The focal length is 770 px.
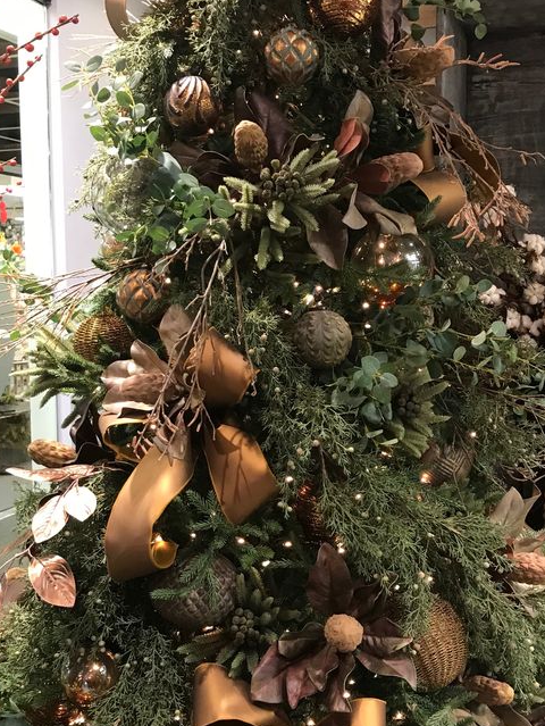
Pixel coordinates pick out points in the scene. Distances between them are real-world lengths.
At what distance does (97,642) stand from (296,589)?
0.22 metres

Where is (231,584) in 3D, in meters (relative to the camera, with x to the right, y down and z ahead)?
(-0.04, 0.23, 0.79)

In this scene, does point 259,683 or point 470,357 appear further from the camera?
point 470,357

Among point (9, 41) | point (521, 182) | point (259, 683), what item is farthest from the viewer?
point (521, 182)

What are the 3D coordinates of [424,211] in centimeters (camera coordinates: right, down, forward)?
(18, -17, 89)

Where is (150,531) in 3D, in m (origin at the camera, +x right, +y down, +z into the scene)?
(-0.12, 0.16, 0.73)

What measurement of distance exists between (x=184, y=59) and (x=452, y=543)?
627 millimetres

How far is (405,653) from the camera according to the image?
804mm

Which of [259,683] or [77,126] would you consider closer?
[259,683]

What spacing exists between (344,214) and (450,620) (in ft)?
1.53

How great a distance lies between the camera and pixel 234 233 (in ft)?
2.76

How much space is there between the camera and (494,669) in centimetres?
89

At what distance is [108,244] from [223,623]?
1.57 ft

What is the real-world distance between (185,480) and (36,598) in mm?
242

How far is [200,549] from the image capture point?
0.82 m

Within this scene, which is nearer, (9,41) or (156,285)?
(156,285)

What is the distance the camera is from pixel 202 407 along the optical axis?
771 millimetres

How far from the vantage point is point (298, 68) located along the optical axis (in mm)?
827

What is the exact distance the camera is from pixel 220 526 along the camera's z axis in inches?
31.5

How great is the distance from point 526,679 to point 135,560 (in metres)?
0.49

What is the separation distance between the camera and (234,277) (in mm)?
838

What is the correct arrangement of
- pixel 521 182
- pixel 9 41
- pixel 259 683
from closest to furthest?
1. pixel 259 683
2. pixel 9 41
3. pixel 521 182

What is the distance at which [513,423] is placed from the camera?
1024 mm
